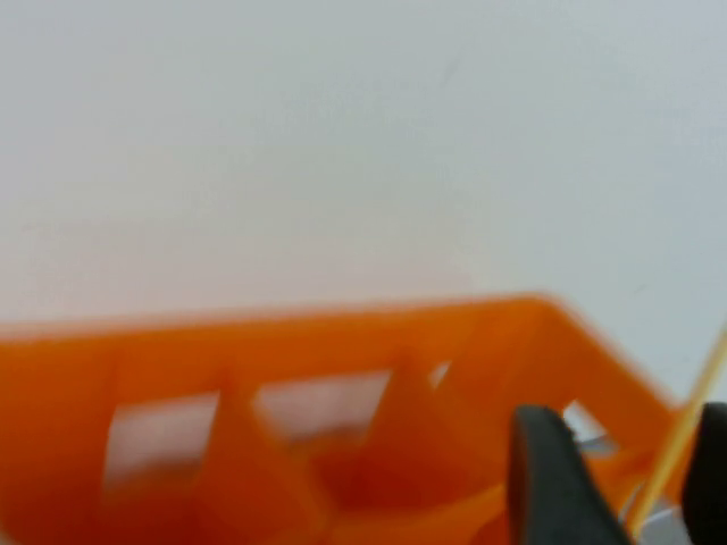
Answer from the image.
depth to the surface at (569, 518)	78 mm
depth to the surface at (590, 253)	326 mm
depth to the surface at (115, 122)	190 mm
